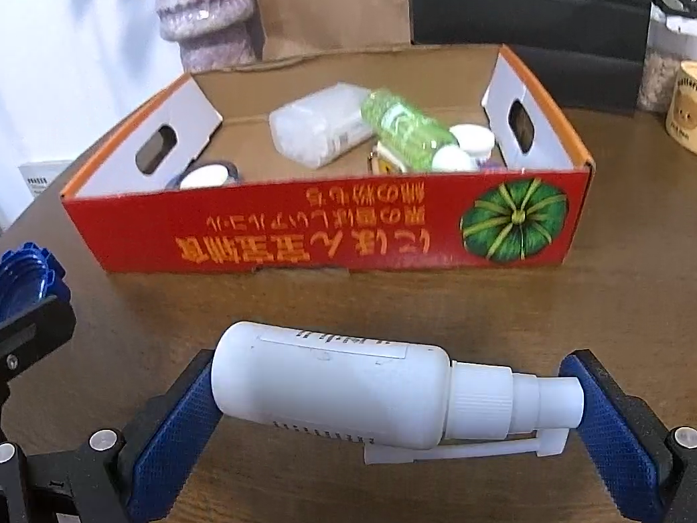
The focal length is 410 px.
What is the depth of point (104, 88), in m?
0.617
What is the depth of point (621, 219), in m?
0.261
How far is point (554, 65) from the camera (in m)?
0.380
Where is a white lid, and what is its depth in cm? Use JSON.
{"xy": [452, 157], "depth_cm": 22.3}
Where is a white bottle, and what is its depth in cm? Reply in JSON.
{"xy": [388, 396], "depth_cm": 8.8}
